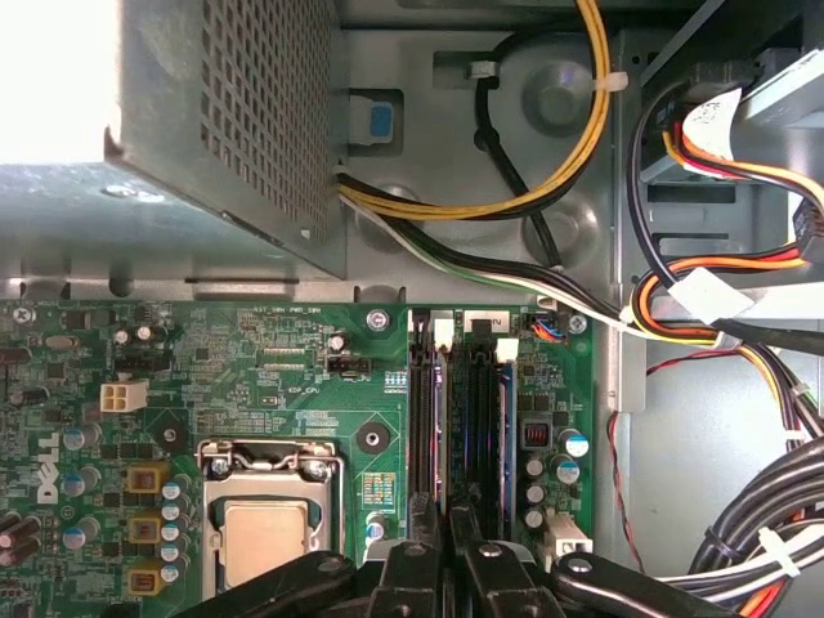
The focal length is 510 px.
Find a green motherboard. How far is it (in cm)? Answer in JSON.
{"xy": [258, 374], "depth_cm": 18.8}
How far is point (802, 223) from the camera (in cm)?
12.0
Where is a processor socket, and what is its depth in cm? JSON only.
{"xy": [263, 529], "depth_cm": 18.1}
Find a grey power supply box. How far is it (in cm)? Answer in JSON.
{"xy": [218, 129], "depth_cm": 7.0}
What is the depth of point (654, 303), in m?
0.161
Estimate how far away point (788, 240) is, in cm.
18.7
